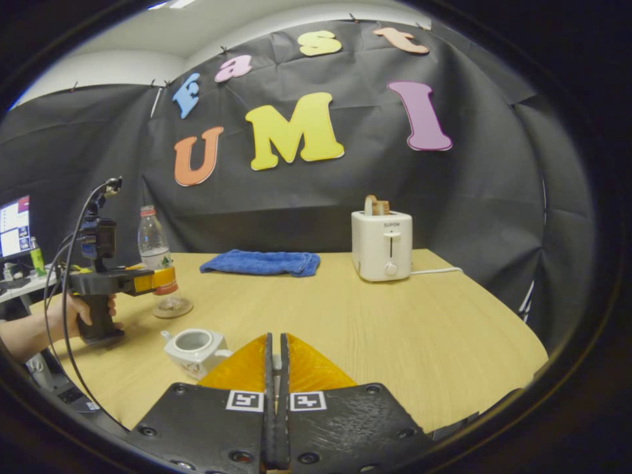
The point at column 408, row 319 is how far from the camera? 333 mm
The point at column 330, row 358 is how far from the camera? 249 mm
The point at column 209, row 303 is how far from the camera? 415 mm
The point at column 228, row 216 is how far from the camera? 870 mm
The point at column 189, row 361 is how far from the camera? 160 mm
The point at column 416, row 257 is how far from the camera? 671 mm
